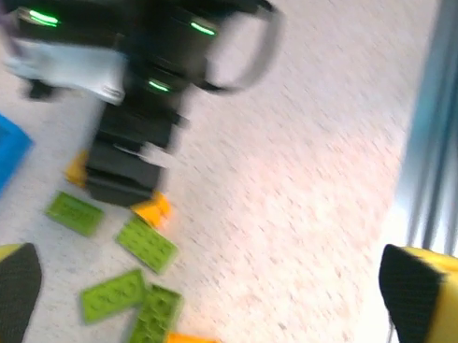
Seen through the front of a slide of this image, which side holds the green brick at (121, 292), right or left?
left
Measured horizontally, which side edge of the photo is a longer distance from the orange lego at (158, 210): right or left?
right
